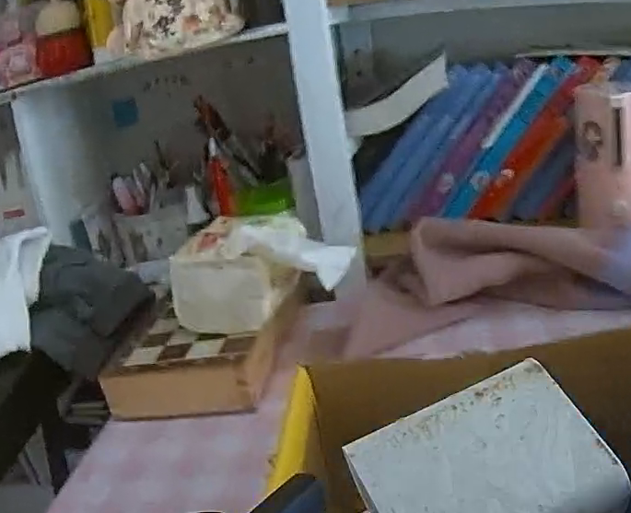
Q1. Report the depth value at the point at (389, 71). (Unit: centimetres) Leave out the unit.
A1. 94.5

